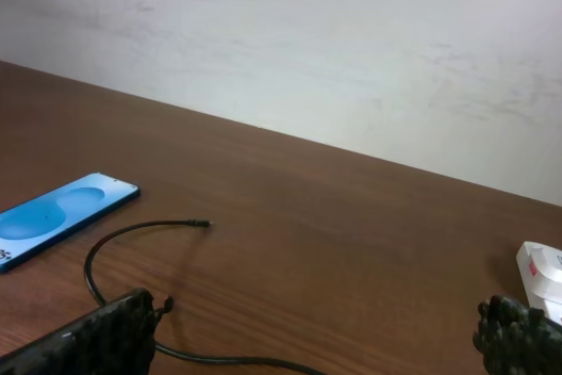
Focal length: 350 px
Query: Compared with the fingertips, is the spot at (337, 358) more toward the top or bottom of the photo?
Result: The spot at (337, 358) is nearer the bottom of the photo than the fingertips.
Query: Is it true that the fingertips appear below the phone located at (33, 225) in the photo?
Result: Yep.
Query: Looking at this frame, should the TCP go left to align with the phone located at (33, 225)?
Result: Yep
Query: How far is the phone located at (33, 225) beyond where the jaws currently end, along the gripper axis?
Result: Still 21.1 cm.
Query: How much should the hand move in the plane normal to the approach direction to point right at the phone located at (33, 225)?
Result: Move the gripper 28.3 cm left and 10.5 cm down.
